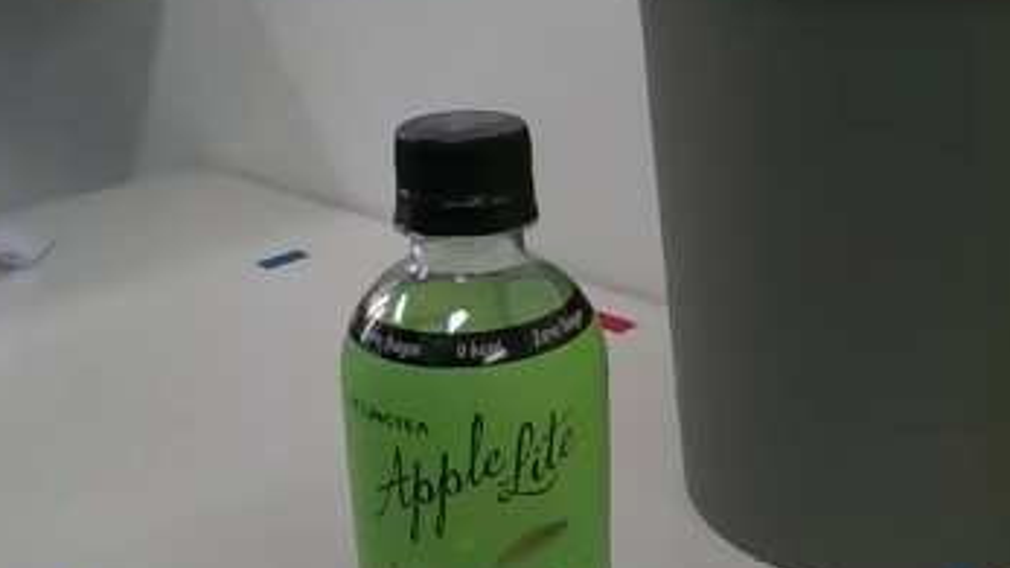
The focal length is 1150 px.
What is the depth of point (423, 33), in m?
0.779
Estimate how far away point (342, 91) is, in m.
0.858
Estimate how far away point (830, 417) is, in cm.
40.4
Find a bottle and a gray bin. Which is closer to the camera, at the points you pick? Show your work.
Bottle: pixel (484, 522), depth ≈ 25.2 cm
Gray bin: pixel (915, 225), depth ≈ 36.4 cm
Comparison: 25.2 < 36.4
Answer: bottle
